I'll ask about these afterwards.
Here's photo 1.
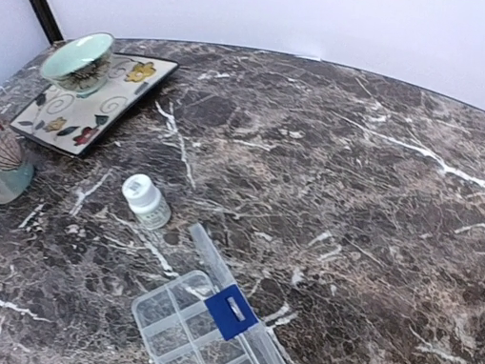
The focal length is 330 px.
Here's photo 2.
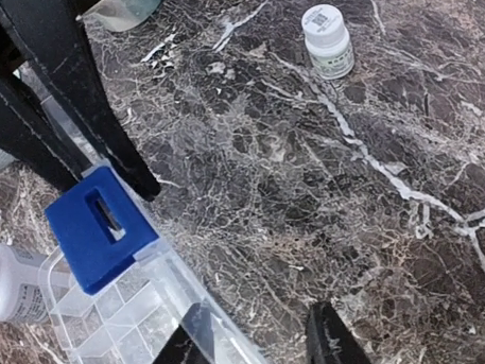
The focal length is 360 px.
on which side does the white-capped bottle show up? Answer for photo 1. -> left
